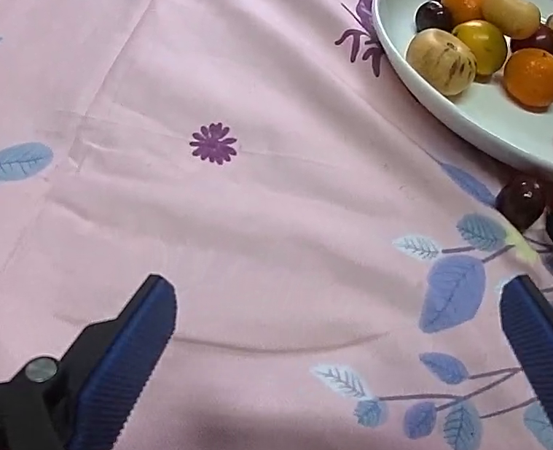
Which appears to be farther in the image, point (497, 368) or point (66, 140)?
point (66, 140)

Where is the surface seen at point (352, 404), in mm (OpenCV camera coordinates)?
(27, 71, 164)

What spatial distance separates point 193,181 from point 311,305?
0.277ft

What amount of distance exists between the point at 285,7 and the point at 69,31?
166 millimetres

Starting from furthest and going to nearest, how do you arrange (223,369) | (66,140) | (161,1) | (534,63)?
(161,1)
(534,63)
(66,140)
(223,369)

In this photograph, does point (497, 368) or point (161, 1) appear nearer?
point (497, 368)

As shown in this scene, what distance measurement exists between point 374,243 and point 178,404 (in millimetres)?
114

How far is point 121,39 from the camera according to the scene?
0.277 meters

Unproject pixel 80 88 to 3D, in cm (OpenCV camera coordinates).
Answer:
(-12.3, -7.8, 24.7)

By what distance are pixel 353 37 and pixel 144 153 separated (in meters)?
0.164

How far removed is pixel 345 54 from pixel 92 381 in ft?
0.876

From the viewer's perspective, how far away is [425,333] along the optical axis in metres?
0.182

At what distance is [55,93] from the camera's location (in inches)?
9.57

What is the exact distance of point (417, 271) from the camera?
200mm

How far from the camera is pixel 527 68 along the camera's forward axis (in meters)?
0.250

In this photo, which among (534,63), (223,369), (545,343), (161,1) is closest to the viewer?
(545,343)

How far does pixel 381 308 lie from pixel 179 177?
0.115 metres

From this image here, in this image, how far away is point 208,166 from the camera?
0.226 m

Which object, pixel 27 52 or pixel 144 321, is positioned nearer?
pixel 144 321

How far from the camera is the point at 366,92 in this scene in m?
0.265

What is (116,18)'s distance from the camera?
0.291 meters

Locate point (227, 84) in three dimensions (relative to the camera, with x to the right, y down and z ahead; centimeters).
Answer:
(-3.1, -8.4, 26.2)

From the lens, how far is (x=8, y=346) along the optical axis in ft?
0.525
